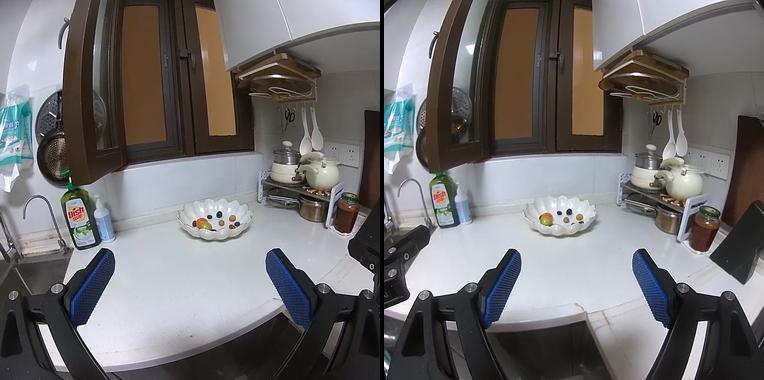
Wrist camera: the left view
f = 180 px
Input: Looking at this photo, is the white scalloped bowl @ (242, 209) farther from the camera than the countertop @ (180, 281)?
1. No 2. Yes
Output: 2
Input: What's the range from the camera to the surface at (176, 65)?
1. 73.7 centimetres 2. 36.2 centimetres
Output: 1
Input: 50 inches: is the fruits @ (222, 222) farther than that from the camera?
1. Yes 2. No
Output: 2
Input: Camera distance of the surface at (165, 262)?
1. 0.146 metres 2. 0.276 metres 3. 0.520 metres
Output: 3
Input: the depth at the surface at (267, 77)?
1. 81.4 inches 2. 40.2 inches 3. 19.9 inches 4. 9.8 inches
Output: 3
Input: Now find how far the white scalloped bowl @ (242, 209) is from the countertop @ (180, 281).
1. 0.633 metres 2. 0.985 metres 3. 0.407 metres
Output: 3
